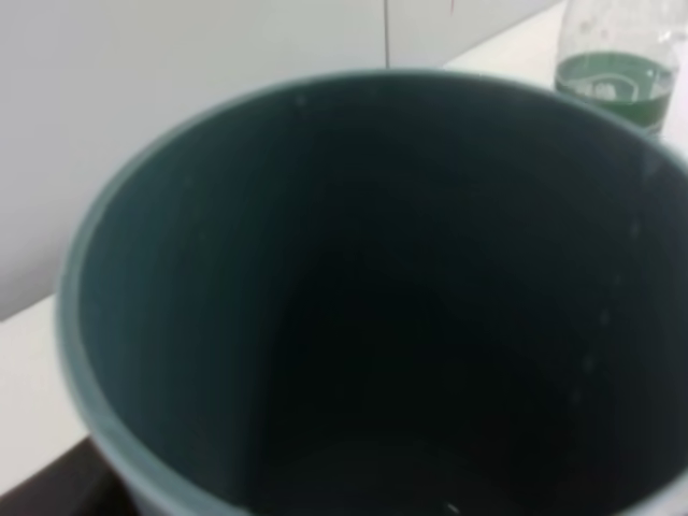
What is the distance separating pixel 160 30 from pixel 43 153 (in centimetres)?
9.4

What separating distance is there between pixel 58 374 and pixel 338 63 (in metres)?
0.30

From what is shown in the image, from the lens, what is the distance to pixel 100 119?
1.221ft

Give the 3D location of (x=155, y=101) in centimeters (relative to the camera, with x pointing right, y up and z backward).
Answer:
(-11.2, 9.1, -39.2)

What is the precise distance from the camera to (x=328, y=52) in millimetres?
470

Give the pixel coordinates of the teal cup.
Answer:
(355, 312)

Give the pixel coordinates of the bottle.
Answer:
[617,66]

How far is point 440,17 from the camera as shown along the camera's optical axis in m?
0.54

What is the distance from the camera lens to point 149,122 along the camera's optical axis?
1.297 feet

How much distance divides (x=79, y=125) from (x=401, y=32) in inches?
10.50

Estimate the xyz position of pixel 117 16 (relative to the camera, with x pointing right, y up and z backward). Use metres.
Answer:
(-0.121, 0.127, -0.354)

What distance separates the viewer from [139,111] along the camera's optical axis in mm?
387

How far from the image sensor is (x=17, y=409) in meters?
0.27

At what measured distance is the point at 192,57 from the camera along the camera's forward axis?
1.296ft

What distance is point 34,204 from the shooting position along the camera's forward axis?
0.37m

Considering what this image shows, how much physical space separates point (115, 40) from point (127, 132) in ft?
0.17
